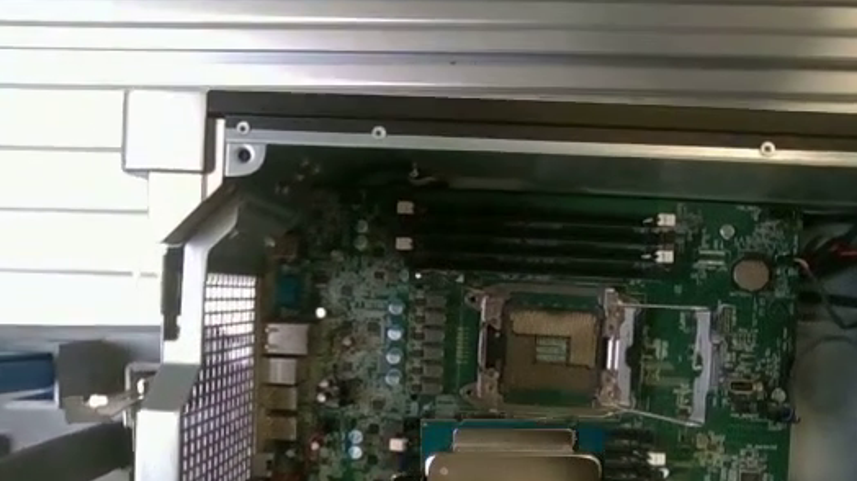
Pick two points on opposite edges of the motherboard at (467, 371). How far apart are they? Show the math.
True size ≈ 30.2 cm
Endpoints: (265, 362), (786, 387)
Apparent size = √((786 − 265)² + (387 − 362)²) = 522 px
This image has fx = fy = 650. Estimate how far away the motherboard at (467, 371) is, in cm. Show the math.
Distance = focal length × true size ÷ apparent size = 650 × 30.2 ÷ 522 = 37.6 cm
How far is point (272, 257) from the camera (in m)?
0.363
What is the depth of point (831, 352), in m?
0.387
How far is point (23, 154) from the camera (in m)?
0.416
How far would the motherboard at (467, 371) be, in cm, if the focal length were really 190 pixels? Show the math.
Distance = focal length × true size ÷ apparent size = 190 × 30.2 ÷ 522 = 11.0 cm
